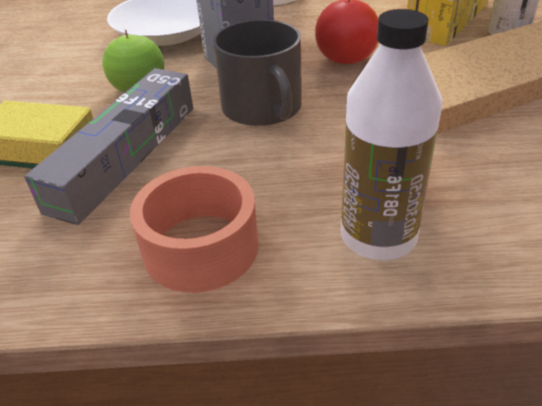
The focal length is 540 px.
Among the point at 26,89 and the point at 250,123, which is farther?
the point at 26,89

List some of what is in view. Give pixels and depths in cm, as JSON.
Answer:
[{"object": "sponge", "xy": [29, 132], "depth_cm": 52.5}, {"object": "bowl", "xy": [159, 17], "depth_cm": 79.5}, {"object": "box", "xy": [503, 70], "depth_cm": 58.5}]

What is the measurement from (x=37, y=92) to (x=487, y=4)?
0.63 m

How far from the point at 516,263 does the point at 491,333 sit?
0.06m

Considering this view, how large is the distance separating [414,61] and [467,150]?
22.2 centimetres

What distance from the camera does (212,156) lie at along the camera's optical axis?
0.54 meters

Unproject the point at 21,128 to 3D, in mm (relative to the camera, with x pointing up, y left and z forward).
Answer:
(72, 241, 530)

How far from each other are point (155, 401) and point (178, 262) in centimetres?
83.5

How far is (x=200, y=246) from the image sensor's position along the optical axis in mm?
380

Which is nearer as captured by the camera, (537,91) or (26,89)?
(537,91)

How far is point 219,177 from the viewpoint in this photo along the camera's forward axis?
1.446 feet

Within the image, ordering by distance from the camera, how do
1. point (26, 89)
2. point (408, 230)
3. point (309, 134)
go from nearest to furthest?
point (408, 230) → point (309, 134) → point (26, 89)

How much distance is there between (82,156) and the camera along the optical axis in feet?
1.56

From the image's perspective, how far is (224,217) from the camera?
47.0 cm

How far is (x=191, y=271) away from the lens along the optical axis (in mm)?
395

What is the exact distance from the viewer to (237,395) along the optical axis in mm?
1121

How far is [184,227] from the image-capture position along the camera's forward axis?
0.47m

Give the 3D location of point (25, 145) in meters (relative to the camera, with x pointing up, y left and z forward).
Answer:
(0.055, 0.233, 0.520)
